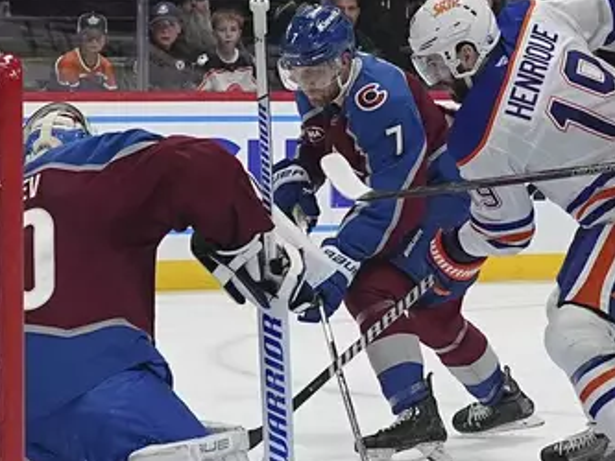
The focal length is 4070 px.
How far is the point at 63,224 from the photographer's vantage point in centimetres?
634

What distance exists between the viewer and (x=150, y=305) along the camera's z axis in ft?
21.8

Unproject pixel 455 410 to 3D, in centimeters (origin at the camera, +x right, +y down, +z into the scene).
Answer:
(35, 43, 967)

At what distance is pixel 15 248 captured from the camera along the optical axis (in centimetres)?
512

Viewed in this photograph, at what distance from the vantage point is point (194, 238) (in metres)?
6.61

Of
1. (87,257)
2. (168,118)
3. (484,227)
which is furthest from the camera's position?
(168,118)

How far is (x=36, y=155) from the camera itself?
6.60 metres

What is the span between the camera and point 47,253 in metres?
6.32

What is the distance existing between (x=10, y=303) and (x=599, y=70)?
7.49 ft

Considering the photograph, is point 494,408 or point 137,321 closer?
point 137,321

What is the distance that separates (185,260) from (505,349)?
3.34m

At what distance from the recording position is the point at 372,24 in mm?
15812

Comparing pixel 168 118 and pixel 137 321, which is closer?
pixel 137 321

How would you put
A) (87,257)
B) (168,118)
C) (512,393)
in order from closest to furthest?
(87,257) < (512,393) < (168,118)

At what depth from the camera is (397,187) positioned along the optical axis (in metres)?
8.08

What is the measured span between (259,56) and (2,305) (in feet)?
8.02

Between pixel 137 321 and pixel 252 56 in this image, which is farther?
pixel 252 56

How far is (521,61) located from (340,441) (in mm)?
1903

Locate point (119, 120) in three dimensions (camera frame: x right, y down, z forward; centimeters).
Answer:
(-68, -40, 1467)

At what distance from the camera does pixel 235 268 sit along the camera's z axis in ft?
21.6

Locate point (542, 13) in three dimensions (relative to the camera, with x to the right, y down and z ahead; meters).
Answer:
(0.42, -0.39, 7.23)

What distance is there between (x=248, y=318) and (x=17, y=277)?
8019 millimetres

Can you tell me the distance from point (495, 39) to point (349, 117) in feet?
3.01
